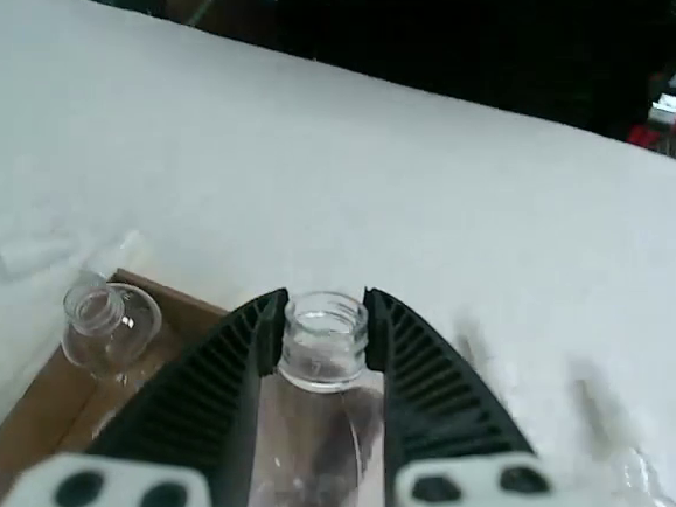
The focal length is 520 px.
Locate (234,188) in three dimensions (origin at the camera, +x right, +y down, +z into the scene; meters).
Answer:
(-0.077, -0.048, 0.388)

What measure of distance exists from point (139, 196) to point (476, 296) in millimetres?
247

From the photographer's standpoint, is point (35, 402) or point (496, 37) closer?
point (35, 402)

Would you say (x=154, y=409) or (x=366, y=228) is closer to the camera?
(x=154, y=409)

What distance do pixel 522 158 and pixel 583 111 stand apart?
0.179 m

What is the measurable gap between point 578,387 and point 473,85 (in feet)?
1.090

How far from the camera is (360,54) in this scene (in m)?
0.562

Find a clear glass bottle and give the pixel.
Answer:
[320,379]

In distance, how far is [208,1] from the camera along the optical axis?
112.7 centimetres

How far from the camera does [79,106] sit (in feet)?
1.399

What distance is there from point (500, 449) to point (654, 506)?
0.262 meters

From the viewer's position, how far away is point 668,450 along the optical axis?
11.64 inches

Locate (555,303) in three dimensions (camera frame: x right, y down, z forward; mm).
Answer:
(142, 32, 344)

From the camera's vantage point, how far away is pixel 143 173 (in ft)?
1.289

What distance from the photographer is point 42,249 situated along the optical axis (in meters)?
0.356

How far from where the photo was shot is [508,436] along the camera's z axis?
0.087 meters

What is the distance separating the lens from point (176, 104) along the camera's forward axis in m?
0.431

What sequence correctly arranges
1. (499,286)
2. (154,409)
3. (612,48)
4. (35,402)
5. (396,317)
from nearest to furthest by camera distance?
(154,409)
(396,317)
(35,402)
(499,286)
(612,48)
